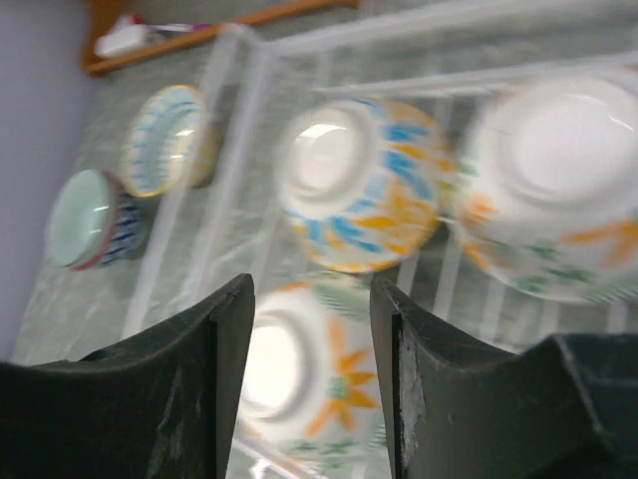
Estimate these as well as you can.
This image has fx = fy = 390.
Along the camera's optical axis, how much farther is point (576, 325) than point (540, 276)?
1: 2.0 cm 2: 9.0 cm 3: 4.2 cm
3
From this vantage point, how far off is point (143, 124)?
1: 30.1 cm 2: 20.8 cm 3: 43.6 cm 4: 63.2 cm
3
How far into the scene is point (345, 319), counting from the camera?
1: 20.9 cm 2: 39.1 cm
1
